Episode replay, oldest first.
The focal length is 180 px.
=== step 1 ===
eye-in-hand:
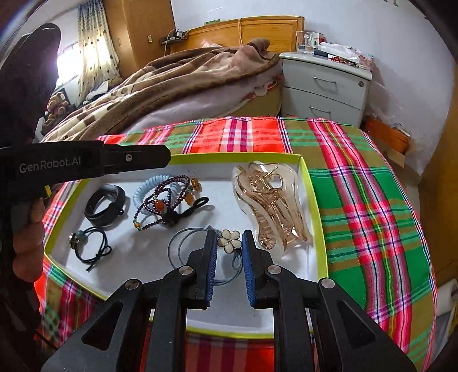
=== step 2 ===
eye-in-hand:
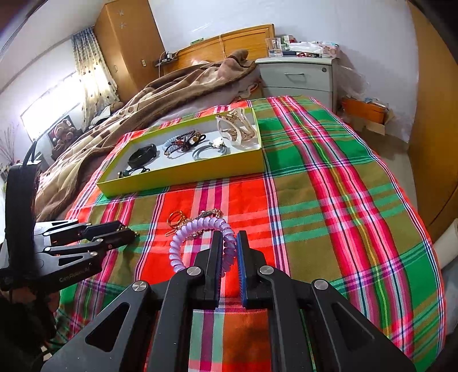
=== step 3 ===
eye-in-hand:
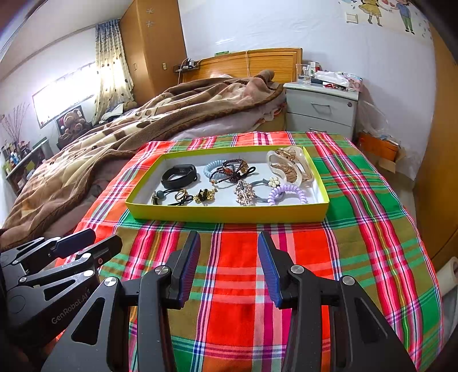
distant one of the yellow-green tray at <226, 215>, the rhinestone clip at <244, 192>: The rhinestone clip
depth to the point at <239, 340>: 11 centimeters
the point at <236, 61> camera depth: 124 centimeters
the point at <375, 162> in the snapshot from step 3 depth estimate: 79 centimeters
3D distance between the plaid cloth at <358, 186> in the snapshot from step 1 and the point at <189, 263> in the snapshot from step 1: 19 centimeters
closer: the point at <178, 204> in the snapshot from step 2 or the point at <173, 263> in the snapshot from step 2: The point at <173, 263> in the snapshot from step 2
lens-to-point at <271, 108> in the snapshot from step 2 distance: 35 centimeters
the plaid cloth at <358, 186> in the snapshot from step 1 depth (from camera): 16 centimeters
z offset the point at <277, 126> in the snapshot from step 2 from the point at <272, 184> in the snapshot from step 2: 9 centimeters
